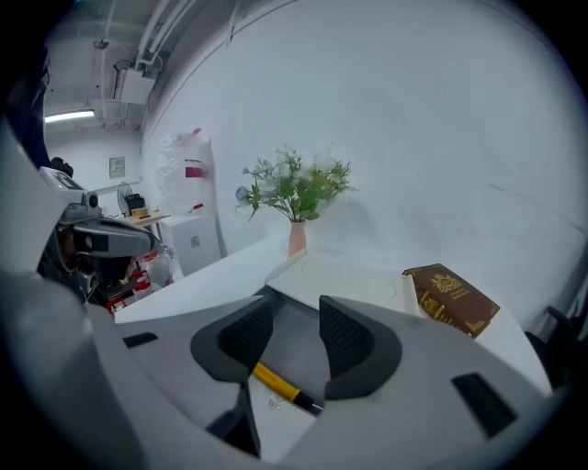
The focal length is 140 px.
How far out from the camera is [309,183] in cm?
32.0

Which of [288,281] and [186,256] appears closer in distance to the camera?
[288,281]

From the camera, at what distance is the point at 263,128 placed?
20.39 inches

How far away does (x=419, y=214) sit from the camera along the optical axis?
34.1cm

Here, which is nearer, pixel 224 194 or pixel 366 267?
pixel 366 267

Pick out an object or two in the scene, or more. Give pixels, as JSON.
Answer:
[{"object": "screwdriver", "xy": [277, 384]}]

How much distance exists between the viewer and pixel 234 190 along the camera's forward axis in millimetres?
696

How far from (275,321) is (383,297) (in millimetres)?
189

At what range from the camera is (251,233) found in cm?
71.4

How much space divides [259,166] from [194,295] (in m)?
0.39

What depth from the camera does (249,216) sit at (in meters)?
0.69

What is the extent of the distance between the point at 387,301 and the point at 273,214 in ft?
1.73

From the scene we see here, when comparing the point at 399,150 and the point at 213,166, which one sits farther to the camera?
the point at 213,166

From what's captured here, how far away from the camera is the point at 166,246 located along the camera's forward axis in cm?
70.2

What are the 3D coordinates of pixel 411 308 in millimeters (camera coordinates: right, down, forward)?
(168, 112, 151)

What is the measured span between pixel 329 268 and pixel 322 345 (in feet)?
0.47

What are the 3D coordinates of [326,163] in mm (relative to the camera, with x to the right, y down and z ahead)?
(61, -134, 254)

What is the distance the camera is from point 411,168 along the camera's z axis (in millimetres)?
321
